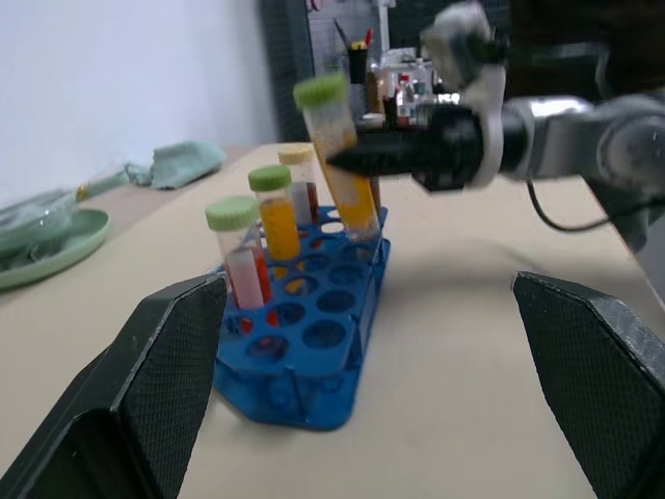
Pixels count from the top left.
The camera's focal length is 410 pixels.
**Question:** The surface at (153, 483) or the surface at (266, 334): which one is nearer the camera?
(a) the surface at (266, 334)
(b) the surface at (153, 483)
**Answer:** (b)

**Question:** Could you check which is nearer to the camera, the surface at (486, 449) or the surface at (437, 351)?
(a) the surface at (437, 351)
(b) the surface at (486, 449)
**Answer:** (b)

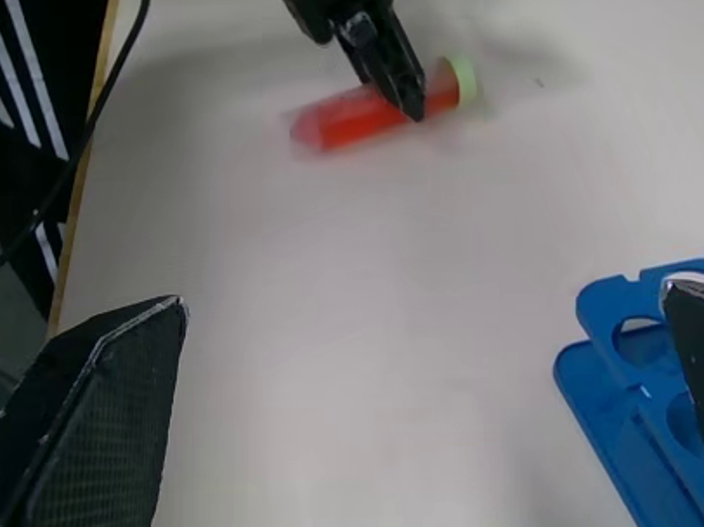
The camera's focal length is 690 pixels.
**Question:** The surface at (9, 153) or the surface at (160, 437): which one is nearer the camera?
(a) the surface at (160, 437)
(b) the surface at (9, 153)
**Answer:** (a)

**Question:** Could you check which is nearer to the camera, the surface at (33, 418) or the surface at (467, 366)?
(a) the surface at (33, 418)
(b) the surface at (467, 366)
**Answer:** (a)

